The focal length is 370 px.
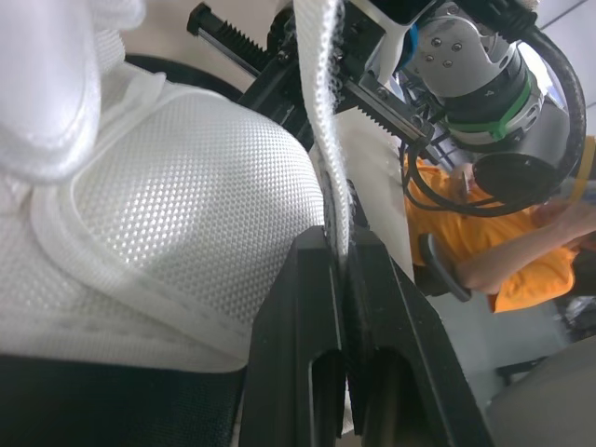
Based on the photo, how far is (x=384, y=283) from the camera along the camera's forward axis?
0.215ft

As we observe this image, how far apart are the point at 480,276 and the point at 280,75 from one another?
0.861 meters

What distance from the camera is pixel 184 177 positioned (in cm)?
8.6

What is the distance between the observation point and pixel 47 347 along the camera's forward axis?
6.8 cm

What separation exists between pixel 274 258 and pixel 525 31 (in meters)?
0.173

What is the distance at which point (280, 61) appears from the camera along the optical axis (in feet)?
0.500

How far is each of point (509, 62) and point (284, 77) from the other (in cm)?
15.1

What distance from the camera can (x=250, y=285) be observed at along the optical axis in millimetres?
86

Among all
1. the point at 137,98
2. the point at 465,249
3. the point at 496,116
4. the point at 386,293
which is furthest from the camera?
the point at 465,249

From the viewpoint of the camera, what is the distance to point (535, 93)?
0.239m

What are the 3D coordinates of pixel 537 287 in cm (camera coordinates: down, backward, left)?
(15.6, -90.9, -58.9)

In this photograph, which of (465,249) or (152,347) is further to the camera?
(465,249)

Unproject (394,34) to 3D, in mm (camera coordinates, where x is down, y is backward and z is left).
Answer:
(-81, -157, -40)

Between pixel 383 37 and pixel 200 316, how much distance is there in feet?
0.450

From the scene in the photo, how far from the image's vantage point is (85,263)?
6.7 cm

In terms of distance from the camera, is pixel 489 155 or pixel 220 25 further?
pixel 489 155

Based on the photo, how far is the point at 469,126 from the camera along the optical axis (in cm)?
25.3

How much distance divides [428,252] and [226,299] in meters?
0.846

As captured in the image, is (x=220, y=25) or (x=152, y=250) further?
(x=220, y=25)

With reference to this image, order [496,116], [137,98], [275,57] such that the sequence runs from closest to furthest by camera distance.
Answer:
[137,98]
[275,57]
[496,116]

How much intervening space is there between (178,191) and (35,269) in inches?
1.21

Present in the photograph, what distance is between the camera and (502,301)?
913 mm

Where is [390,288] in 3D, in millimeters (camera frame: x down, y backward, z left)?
(11, -65, -16)
